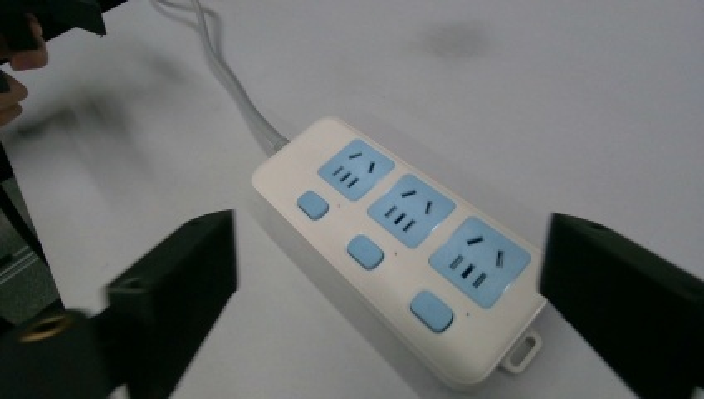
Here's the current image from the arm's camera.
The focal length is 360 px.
the white power strip size along longest axis: 6.8 inches
line length the small blue button near 429,308 to the white power strip near 439,268: 0.8 inches
breadth of the small blue button near 429,308: 0.5 inches
the white power strip width, estimated: 2.8 inches
